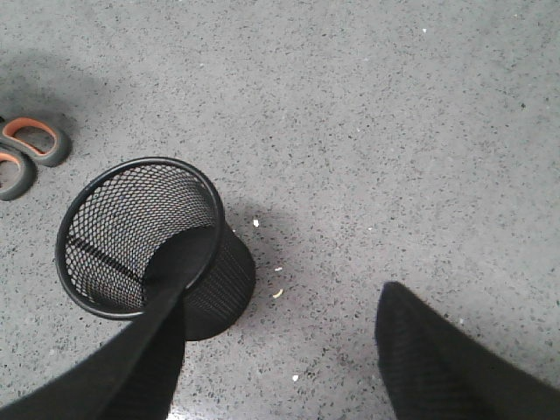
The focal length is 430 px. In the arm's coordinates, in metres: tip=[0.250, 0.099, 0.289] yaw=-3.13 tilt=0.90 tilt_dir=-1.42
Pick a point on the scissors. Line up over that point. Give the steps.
Scissors: pixel (16, 150)
Spot straight below the gripper: (333, 392)
Offset right in the image: about -0.261 m
Offset up in the image: about 0.205 m
Image right, in the arm's axes = (cos(yaw), sin(yaw)) = (cos(-3.13), sin(-3.13)) = (-1.000, -0.012)
Image up, in the arm's axes = (-sin(yaw), cos(yaw)) = (0.012, -1.000)
Move = offset right * image right + offset up * image up = -0.261 * (-1.000, -0.012) + 0.205 * (0.012, -1.000) = (0.263, -0.202) m
Goal = tip + move = (0.250, 0.099) + (0.263, -0.202) = (0.513, -0.103) m
Distance to move = sqrt(0.263^2 + (-0.202)^2) = 0.332 m
Already lined up (within 0.02 m)? 0.332 >= 0.02, so no
